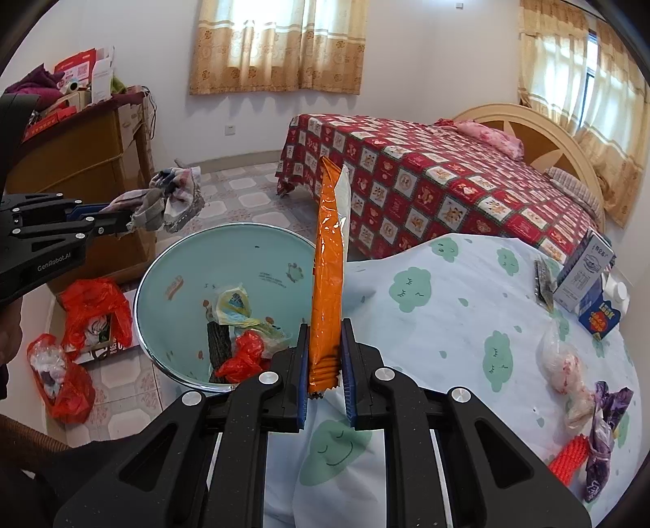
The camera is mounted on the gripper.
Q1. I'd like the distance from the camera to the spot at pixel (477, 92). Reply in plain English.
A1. The distance between the lens and the spot at pixel (477, 92) is 70.0 in.

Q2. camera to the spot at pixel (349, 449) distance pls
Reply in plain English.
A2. Relative to the camera, the spot at pixel (349, 449) sits at a depth of 5.0 in.

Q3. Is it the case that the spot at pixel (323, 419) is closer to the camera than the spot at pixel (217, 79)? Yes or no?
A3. Yes

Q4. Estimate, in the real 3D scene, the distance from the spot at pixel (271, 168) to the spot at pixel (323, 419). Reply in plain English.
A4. Straight-line distance, the spot at pixel (271, 168) to the spot at pixel (323, 419): 84.7 in.

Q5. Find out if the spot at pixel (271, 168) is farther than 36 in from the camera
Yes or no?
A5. Yes

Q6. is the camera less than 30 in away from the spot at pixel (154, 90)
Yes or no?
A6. No

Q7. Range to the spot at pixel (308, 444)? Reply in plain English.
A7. From the lens, the spot at pixel (308, 444) is about 5.7 in away.

